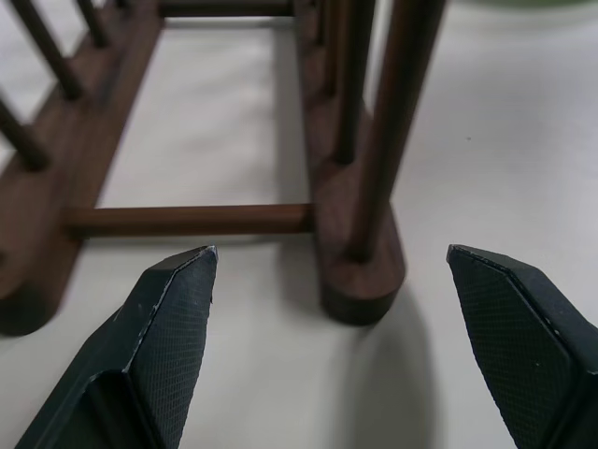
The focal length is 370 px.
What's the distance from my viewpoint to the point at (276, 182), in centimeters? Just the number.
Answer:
14.9
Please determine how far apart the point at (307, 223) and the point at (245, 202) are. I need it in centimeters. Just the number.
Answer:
2.8
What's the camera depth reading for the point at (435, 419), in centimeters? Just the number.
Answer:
9.8
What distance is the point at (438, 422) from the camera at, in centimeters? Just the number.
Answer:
9.8
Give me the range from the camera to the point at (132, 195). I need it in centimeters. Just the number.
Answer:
14.6
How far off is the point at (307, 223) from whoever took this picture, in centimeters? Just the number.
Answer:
12.9
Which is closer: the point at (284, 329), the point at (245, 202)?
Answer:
point at (284, 329)
